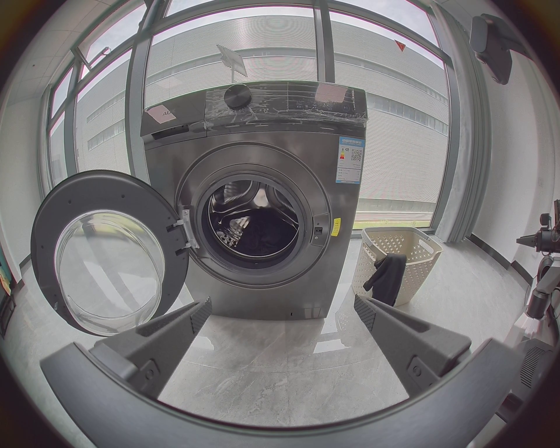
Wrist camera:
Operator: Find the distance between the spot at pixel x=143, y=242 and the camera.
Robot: About 27.3 centimetres
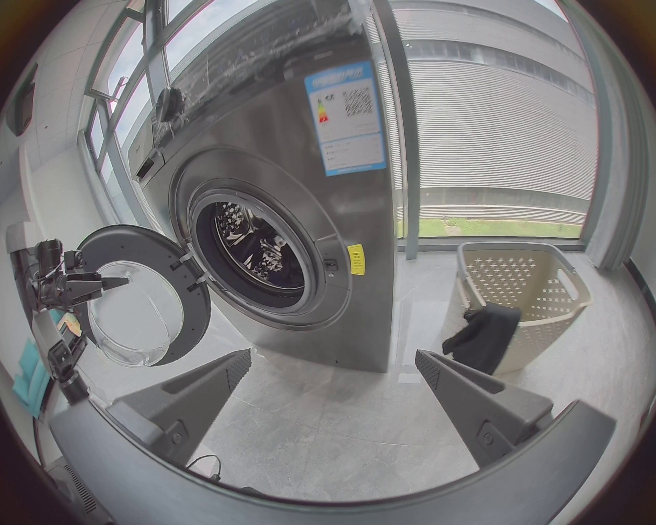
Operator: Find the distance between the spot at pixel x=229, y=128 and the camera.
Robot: About 17.9 centimetres
